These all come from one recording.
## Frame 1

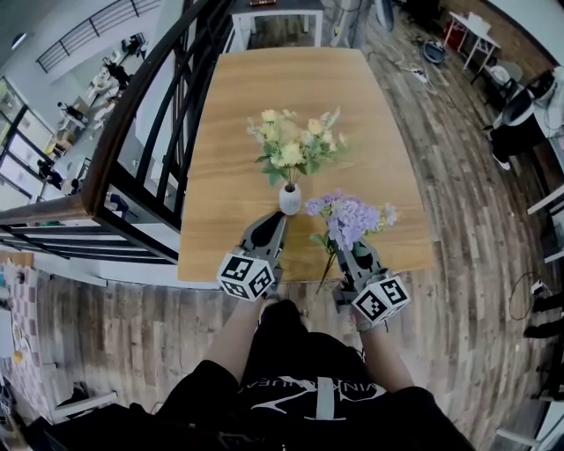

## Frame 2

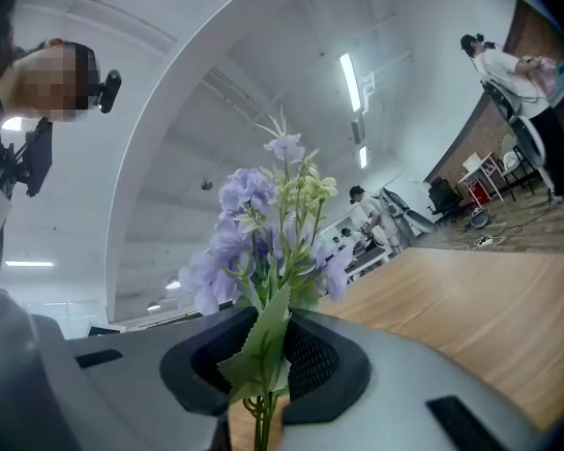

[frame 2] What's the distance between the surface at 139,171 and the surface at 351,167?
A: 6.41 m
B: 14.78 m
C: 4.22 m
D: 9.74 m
A

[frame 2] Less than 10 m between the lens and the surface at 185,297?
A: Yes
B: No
A

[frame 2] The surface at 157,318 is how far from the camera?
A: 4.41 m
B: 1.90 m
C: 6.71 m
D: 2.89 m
A

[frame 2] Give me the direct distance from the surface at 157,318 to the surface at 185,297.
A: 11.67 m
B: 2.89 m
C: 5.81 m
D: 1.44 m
D

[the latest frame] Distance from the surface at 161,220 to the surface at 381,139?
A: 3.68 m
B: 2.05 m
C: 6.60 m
C

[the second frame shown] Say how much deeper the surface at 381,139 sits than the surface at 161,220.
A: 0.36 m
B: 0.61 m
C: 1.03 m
C

